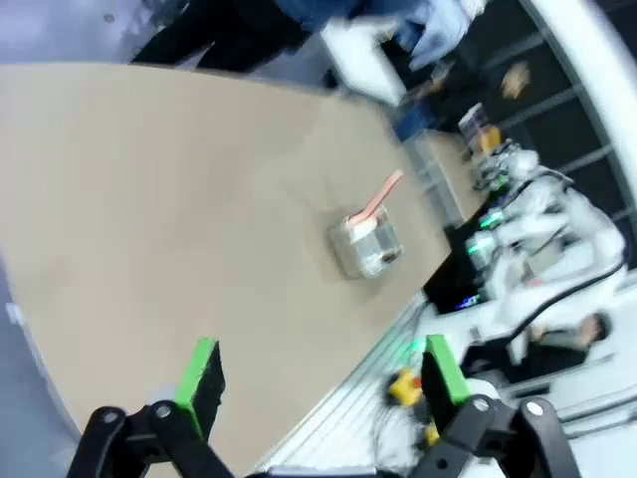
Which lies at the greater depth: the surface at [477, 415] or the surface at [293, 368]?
The surface at [293, 368], I'd say.
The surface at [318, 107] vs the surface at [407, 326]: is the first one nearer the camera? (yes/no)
Yes
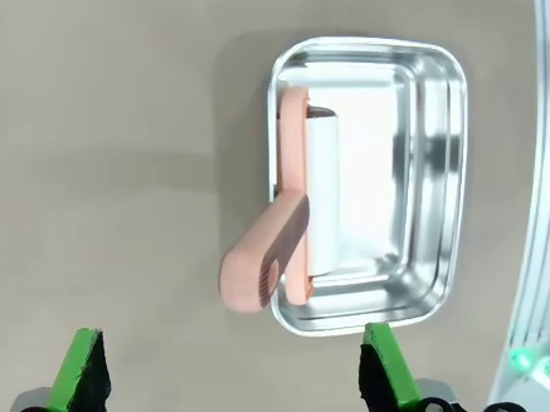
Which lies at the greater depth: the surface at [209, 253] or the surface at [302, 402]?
The surface at [302, 402], I'd say.
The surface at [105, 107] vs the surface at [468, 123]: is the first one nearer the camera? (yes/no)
Yes
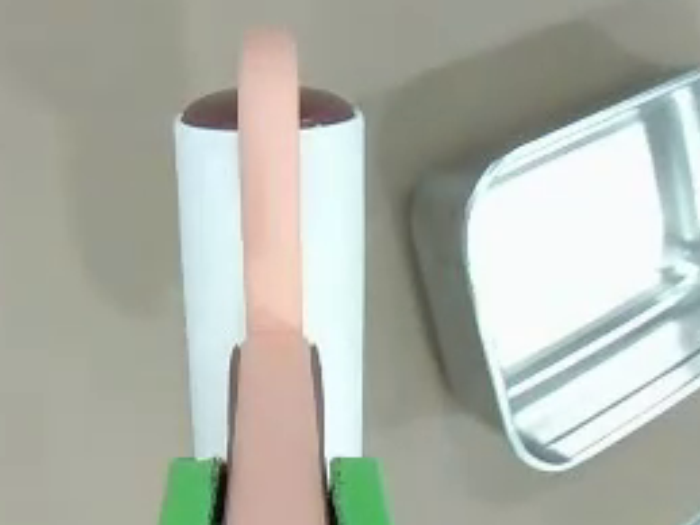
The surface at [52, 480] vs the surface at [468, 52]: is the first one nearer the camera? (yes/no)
Yes
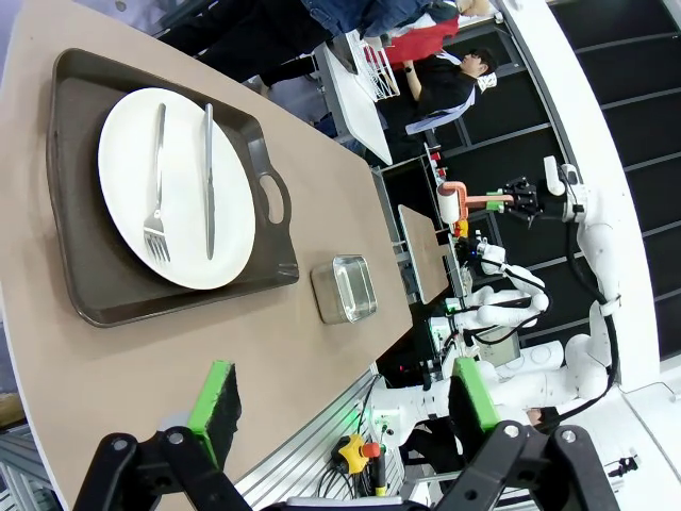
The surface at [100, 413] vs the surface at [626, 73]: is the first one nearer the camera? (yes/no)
Yes
